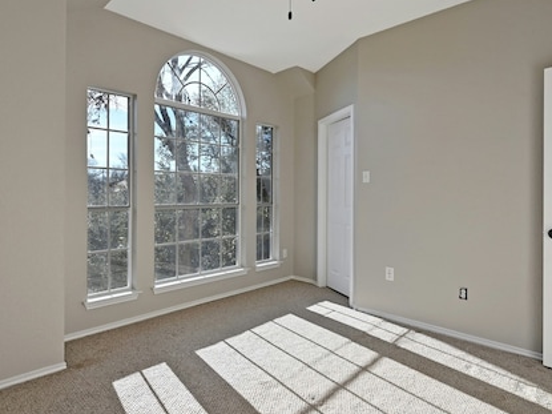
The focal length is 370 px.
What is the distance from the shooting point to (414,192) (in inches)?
128

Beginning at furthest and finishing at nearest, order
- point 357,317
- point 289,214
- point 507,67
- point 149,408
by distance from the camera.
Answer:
point 289,214 → point 357,317 → point 507,67 → point 149,408

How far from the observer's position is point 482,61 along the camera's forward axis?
2.86 m

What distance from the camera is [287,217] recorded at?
4.74 metres

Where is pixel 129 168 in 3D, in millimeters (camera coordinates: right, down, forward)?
(-1314, -347, 3198)

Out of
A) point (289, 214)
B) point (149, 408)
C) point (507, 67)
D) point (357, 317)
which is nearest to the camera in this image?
point (149, 408)

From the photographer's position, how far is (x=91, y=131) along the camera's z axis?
116 inches

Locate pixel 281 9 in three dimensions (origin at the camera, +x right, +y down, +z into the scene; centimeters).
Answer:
(4, -165, 301)

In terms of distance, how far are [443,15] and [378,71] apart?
2.16 ft

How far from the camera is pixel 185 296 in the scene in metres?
3.64

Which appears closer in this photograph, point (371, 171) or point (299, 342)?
point (299, 342)

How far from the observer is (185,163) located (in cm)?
366

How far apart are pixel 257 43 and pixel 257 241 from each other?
2.25 meters

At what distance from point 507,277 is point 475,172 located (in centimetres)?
81

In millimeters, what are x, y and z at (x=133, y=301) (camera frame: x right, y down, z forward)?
(-1269, 832, 3220)

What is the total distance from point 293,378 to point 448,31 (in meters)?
2.88

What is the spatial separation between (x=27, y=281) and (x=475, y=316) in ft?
10.5

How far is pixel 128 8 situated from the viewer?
2.91 m

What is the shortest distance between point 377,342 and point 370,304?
698 mm

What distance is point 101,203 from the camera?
3.04 m

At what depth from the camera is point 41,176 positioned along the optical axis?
224cm

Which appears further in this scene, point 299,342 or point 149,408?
point 299,342

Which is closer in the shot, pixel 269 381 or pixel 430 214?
pixel 269 381
